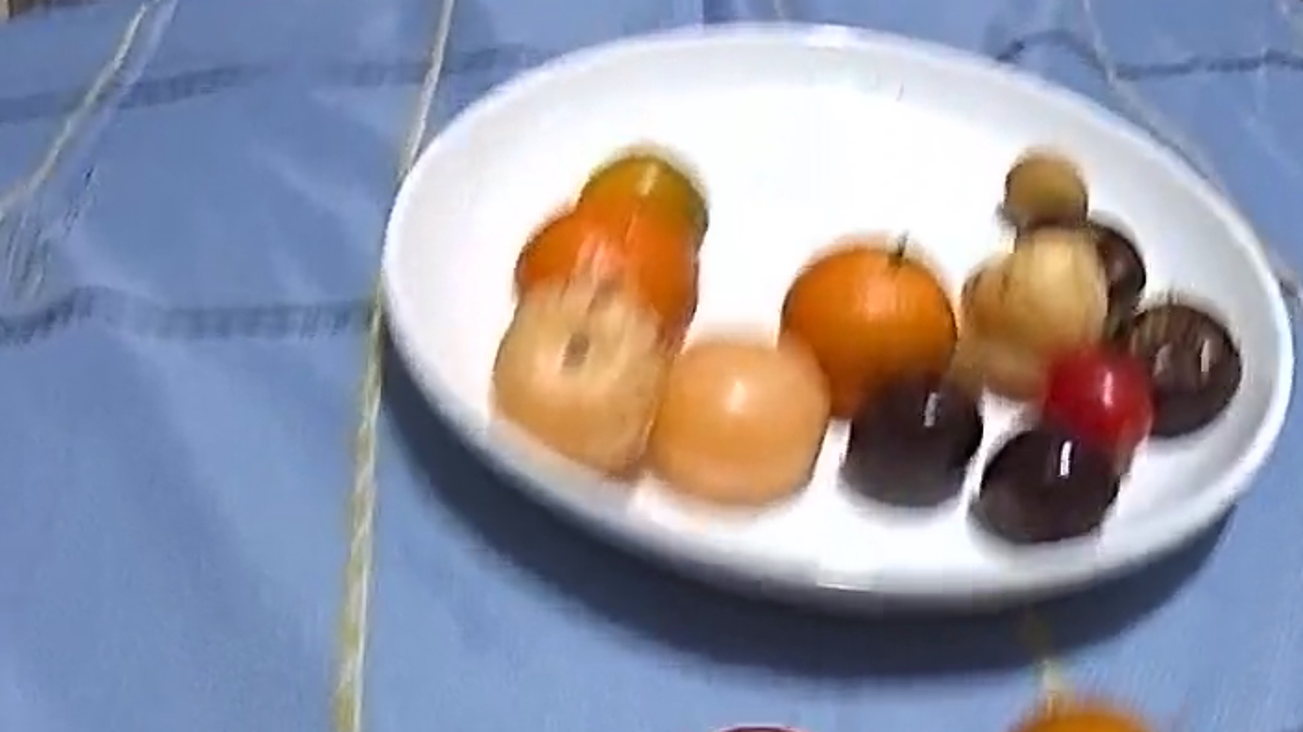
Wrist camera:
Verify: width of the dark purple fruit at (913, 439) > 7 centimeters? no
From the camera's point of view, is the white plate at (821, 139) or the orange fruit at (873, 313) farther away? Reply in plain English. The white plate is the more distant one.
